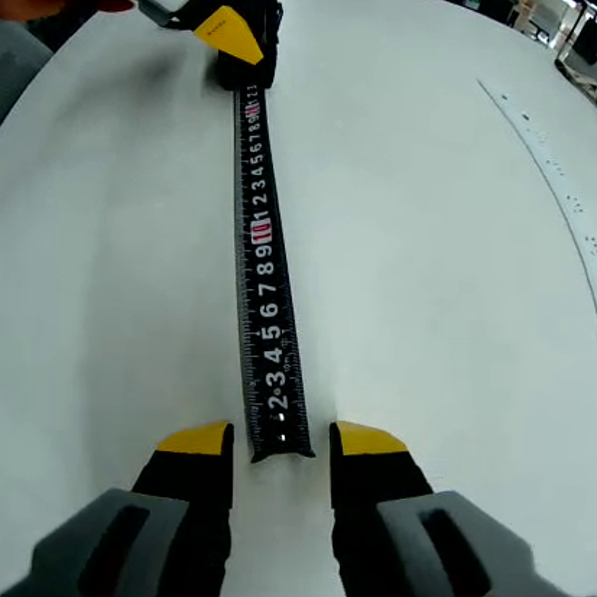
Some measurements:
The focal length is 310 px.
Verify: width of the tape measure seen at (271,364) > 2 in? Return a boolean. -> false
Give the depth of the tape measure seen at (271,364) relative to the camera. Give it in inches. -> 4.9 in
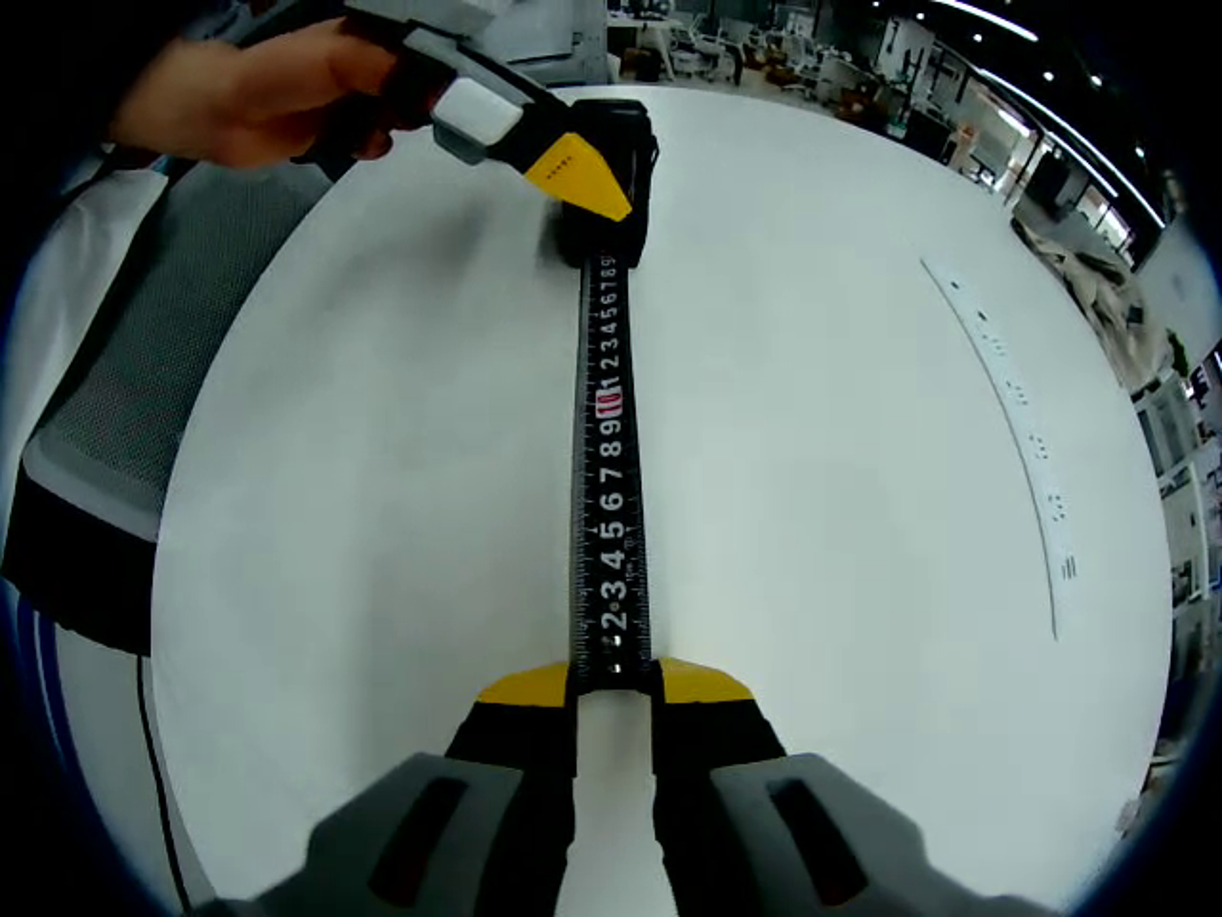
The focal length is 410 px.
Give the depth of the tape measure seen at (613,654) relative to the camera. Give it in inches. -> 4.3 in
